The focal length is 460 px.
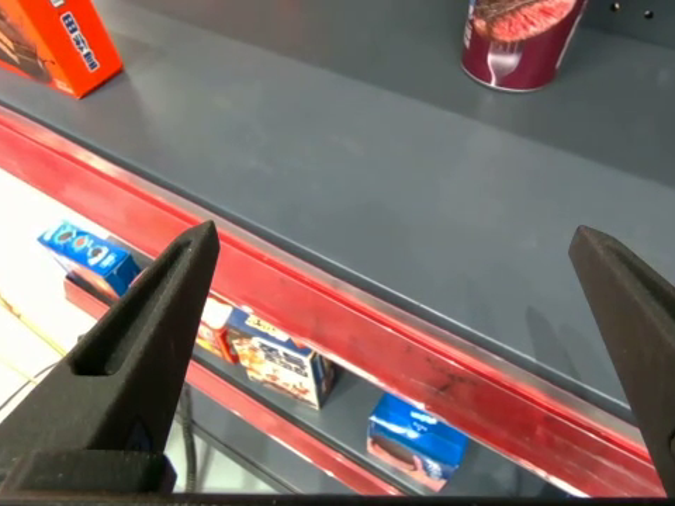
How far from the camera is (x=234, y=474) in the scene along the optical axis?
3.367 feet

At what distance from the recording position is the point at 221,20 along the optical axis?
39.4 cm

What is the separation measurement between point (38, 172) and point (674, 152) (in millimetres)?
442

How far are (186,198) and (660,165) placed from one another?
0.30 metres

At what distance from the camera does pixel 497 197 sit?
27.4 cm

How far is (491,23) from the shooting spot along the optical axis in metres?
0.29

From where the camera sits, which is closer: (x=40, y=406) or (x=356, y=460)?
(x=40, y=406)

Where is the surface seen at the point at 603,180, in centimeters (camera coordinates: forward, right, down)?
(28.1, 16.9, -4.6)

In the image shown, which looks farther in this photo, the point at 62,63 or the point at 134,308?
the point at 62,63

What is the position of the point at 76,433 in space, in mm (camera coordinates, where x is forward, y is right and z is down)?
(67, -37, 26)

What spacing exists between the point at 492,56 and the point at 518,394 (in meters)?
0.22

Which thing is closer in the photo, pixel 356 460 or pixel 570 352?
pixel 570 352

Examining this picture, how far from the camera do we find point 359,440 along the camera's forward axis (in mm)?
572

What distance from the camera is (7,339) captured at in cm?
135.4

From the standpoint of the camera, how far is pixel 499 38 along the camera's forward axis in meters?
0.29

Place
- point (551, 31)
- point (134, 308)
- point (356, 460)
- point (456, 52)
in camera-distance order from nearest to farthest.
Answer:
point (134, 308) → point (551, 31) → point (456, 52) → point (356, 460)

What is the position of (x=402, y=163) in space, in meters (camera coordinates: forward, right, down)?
(0.290, 0.041, -0.057)

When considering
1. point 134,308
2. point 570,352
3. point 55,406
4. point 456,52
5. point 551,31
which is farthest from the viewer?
point 456,52

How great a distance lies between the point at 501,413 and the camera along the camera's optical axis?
231mm

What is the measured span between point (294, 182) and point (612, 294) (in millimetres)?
209

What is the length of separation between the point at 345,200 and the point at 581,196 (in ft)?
0.48

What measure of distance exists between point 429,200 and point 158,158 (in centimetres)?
17.3

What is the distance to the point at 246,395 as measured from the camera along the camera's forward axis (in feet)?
2.08
